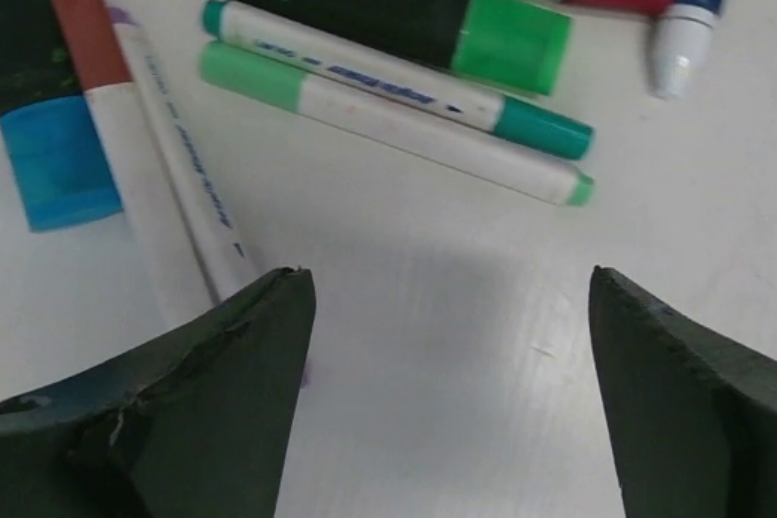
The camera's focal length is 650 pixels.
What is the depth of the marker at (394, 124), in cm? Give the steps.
Actual size ≈ 12.1 cm
Opposite edges: (201, 57), (590, 193)
Size in the image = √((590 − 201)² + (193 − 57)²) = 412 px
Depth = focal length × actual size ÷ size in the image = 650 × 12.1 ÷ 412 = 19.1 cm
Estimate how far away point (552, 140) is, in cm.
19.9
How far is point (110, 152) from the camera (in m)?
0.171
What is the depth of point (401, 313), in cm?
19.5
